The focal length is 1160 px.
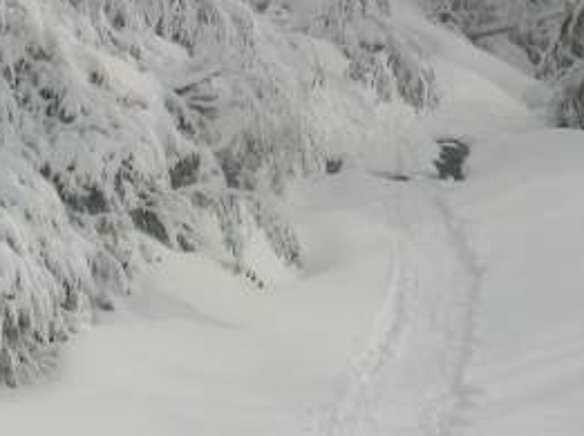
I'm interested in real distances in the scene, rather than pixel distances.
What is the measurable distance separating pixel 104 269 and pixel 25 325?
1355 mm

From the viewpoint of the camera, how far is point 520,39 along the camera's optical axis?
97.4 ft

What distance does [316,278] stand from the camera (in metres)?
13.1

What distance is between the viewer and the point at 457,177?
1882cm

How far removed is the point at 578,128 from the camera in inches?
806

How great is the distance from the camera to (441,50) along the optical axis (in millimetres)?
24474

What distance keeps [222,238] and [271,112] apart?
1.63m

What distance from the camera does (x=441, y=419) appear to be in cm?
947

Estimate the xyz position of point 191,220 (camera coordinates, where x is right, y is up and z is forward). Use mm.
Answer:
(-959, -15, 11308)

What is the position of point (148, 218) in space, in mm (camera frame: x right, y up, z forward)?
(-1406, 8, 11664)

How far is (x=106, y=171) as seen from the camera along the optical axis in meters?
9.74

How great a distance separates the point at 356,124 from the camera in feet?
44.8

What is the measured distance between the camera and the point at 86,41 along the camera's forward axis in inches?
403

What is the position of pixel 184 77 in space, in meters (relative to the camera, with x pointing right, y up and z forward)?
(-1.10, 1.45, 12.00)
